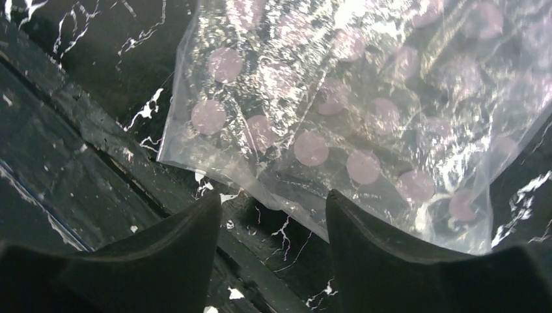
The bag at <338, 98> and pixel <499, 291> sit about 0.182 metres from each other.
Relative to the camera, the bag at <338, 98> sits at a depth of 0.207 metres.
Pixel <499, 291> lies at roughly 0.037 metres from the camera.
